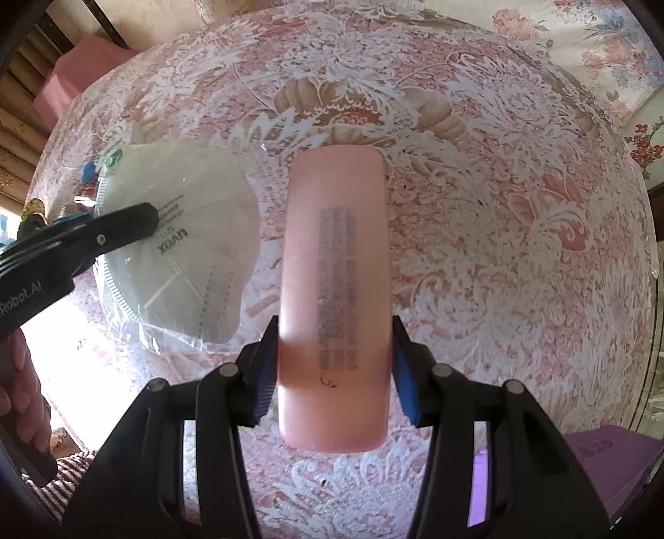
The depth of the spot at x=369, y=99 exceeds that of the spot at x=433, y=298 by 0.029 m.
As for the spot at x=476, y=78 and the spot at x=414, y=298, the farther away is the spot at x=476, y=78.
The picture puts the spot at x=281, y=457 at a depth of 0.137 m.
